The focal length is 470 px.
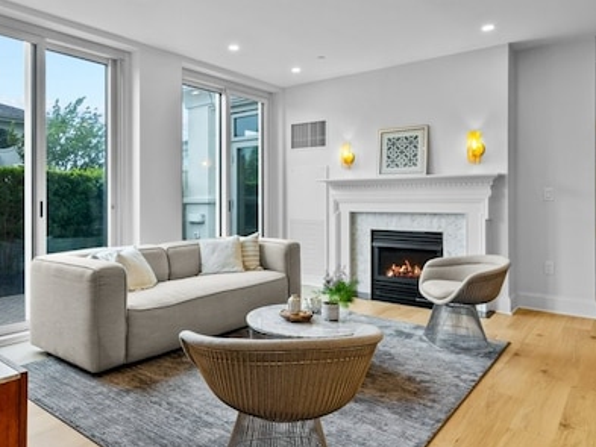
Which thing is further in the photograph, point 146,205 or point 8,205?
point 146,205

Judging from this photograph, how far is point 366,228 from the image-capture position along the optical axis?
5520 mm

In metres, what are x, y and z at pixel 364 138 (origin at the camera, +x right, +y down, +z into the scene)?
(0.74, -0.98, 5.57)

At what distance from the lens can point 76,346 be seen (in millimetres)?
2808

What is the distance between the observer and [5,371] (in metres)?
1.00

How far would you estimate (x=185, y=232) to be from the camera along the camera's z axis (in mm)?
5130

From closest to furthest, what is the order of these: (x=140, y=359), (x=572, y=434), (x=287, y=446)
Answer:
(x=287, y=446) → (x=572, y=434) → (x=140, y=359)

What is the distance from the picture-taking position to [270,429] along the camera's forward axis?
77.2 inches

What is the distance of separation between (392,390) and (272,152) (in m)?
4.05

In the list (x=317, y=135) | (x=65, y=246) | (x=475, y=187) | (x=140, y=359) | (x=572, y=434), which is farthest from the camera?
(x=317, y=135)

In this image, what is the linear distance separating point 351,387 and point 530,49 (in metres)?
4.37

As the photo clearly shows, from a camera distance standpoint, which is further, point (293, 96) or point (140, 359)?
point (293, 96)

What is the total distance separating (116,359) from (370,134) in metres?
3.80

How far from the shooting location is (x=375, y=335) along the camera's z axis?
1.71m

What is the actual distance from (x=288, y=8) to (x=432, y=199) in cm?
243

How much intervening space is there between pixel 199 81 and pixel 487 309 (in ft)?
12.4

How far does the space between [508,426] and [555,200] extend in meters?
3.01

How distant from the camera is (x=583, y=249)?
4.73 metres

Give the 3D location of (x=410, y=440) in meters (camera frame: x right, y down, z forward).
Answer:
(0.50, 0.99, 2.24)

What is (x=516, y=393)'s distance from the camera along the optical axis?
2.88 m

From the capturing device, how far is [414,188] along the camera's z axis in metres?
5.11

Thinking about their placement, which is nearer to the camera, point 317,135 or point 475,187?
point 475,187

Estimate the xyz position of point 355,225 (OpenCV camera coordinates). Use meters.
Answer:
(0.64, 0.02, 5.61)
